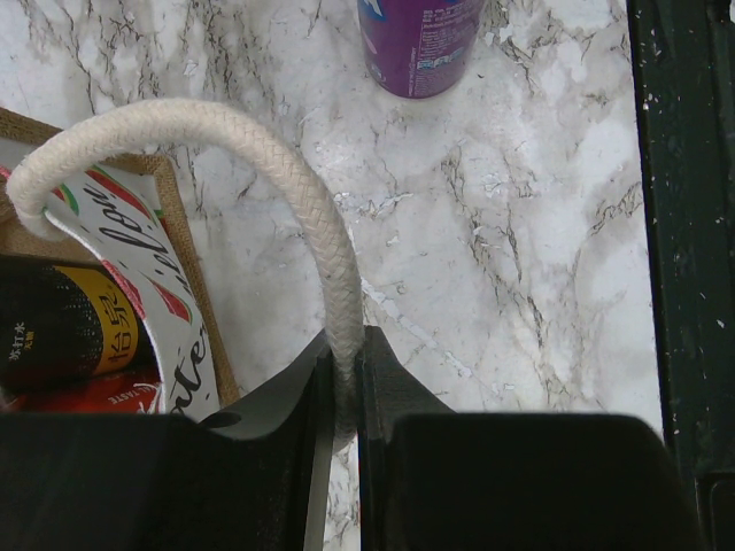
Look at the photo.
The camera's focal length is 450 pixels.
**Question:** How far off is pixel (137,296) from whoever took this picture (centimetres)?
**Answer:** Around 15.1 centimetres

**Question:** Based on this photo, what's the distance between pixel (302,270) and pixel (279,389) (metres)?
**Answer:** Around 0.190 metres

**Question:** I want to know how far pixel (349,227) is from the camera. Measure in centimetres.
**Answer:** Around 27.7 centimetres

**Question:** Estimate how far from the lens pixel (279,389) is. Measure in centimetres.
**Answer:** Around 9.2 centimetres

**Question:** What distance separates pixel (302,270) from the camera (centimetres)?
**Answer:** Around 27.8 centimetres

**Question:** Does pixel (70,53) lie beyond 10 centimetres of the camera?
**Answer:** Yes

